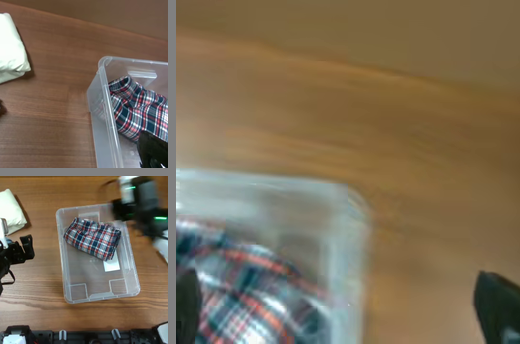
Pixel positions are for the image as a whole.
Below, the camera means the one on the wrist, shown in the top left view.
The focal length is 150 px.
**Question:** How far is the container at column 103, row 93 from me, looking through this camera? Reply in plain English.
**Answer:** The depth of the container at column 103, row 93 is 30.4 centimeters.

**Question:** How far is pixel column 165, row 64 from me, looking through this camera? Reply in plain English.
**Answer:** The depth of pixel column 165, row 64 is 39.1 centimeters.

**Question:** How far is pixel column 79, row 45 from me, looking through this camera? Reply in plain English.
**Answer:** The depth of pixel column 79, row 45 is 51.1 centimeters.

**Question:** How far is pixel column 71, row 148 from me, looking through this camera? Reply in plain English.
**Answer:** The depth of pixel column 71, row 148 is 36.0 centimeters.

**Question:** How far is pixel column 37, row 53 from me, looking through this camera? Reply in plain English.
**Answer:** The depth of pixel column 37, row 53 is 44.3 centimeters.

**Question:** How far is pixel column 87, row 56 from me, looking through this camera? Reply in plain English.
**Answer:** The depth of pixel column 87, row 56 is 50.1 centimeters.

